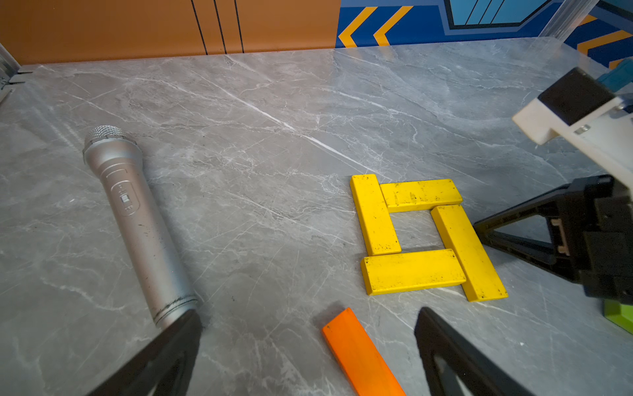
Operator: Looking at the bright yellow rectangular bar at (x=412, y=195), how wide is it?
Robot: 3.3 centimetres
Operator: Between the orange block and the bright yellow rectangular bar at (x=412, y=195), what's closest to the camera?
Robot: The orange block is closer to the camera.
